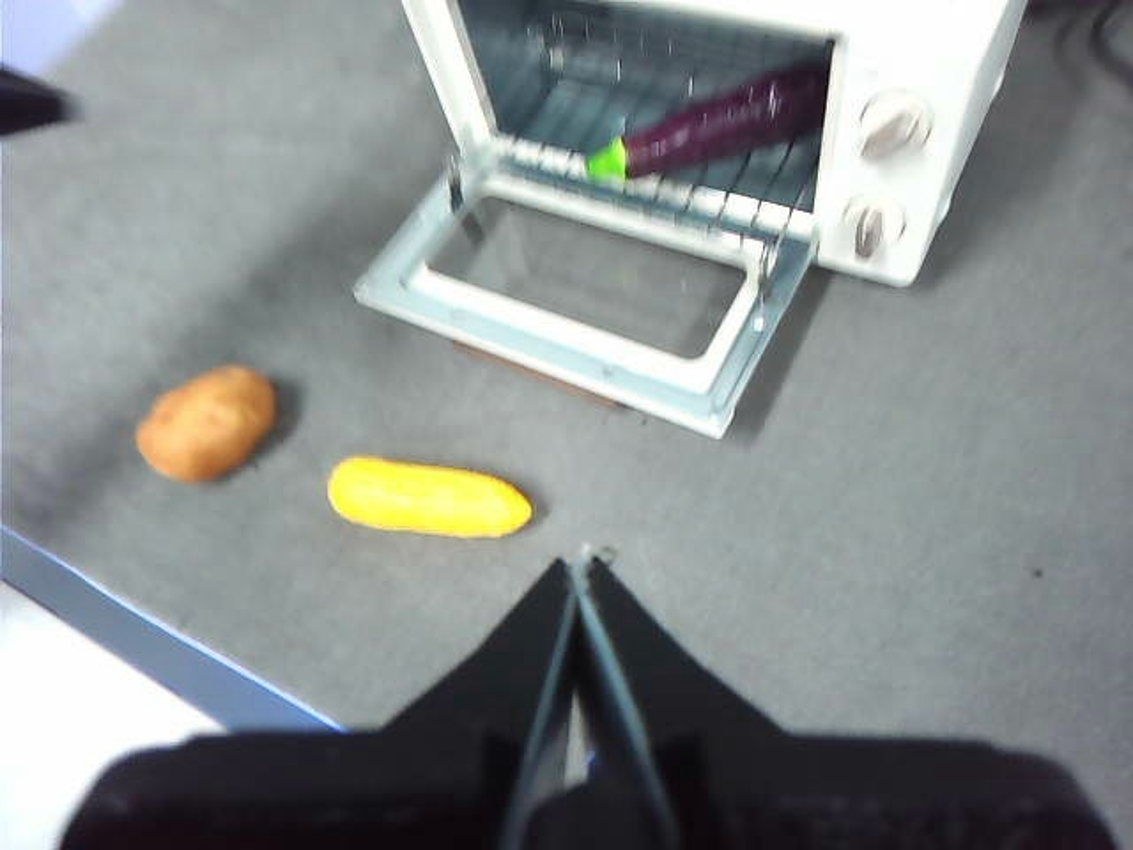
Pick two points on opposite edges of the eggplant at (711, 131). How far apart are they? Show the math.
Real span: about 3.5 cm
Edge pixels: (701, 101), (720, 156)
Apparent span = sqrt((720 - 701)^2 + (156 - 101)^2) = 58 px
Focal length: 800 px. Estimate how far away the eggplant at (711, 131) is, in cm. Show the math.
Distance from the camera = focal length * real span / apparent span = 800 * 3.5 / 58 = 48.3 cm
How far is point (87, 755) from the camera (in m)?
0.497
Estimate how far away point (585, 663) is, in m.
0.109
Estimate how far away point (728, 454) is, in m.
0.522
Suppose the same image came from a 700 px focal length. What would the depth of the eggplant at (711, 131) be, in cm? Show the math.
Distance from the camera = focal length * real span / apparent span = 700 * 3.5 / 58 = 42.2 cm
